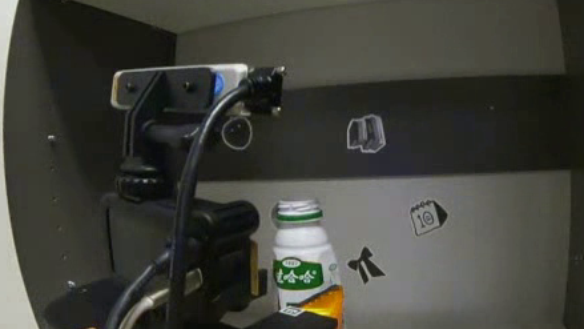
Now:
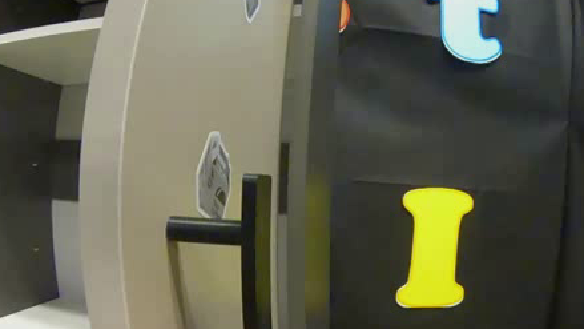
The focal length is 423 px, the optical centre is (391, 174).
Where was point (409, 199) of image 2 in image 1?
out of view
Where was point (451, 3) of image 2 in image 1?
out of view
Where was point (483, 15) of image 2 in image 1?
out of view
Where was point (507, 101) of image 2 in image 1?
out of view
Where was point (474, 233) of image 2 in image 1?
out of view
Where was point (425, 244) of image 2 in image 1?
out of view
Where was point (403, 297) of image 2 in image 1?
out of view
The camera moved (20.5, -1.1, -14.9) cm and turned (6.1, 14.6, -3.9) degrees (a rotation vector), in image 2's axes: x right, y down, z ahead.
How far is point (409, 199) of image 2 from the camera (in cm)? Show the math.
In image 1: out of view, so can't triangulate
Depth ≈ 102.4 cm
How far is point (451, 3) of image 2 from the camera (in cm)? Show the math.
In image 1: out of view, so can't triangulate
Depth ≈ 106.0 cm
